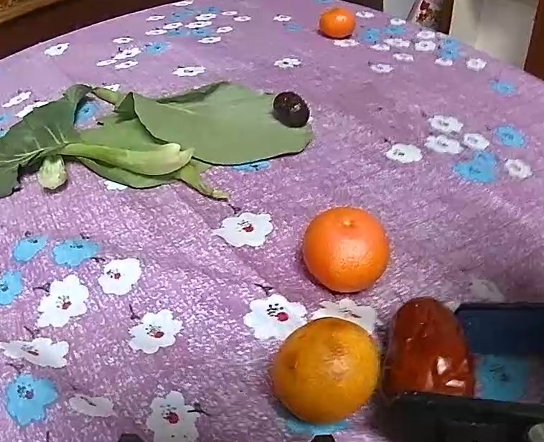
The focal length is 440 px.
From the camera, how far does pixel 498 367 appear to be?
0.480 ft

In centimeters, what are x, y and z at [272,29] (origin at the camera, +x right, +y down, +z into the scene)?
(0.5, -20.7, 44.3)

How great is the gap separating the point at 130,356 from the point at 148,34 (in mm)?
401

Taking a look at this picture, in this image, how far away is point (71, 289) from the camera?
0.560 feet

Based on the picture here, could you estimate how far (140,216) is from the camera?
20.5 centimetres

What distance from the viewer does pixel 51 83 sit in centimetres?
36.1

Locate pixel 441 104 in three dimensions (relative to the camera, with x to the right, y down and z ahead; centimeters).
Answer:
(12.9, -9.5, 31.6)

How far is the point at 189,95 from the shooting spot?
30.0 centimetres

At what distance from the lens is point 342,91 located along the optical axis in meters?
0.32

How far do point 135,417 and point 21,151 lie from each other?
0.649 feet

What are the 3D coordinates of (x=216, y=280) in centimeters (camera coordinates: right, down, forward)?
(-2.2, 2.3, 17.2)

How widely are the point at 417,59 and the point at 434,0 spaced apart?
1079 millimetres

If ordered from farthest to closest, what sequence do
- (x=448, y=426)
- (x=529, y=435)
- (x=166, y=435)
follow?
(x=166, y=435)
(x=448, y=426)
(x=529, y=435)

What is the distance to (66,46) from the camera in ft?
1.43

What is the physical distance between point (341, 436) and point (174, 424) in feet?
0.18

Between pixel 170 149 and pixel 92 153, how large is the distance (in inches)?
2.18

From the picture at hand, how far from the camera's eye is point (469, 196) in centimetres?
22.7

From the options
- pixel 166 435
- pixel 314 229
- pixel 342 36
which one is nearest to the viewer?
pixel 166 435

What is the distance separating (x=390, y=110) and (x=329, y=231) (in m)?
0.17

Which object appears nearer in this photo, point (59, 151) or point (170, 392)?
point (170, 392)

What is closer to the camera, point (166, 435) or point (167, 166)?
point (166, 435)

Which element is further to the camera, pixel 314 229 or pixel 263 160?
pixel 263 160

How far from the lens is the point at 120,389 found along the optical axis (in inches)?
5.40
